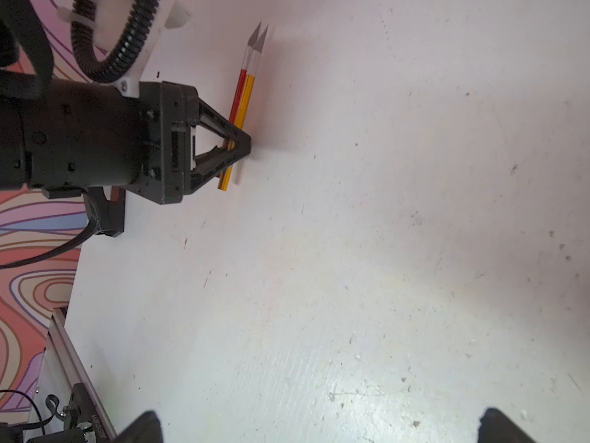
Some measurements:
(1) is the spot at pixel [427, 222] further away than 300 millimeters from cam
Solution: no
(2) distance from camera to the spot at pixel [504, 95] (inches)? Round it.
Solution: Looks like 7 inches.
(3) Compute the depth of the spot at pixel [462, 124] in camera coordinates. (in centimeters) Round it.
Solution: Estimated at 18 centimeters.
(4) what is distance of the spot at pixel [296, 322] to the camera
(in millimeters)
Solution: The depth is 240 millimeters.
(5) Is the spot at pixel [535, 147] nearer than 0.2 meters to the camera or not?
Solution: yes
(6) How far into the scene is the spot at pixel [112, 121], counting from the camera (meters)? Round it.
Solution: I'd say 0.21 meters.
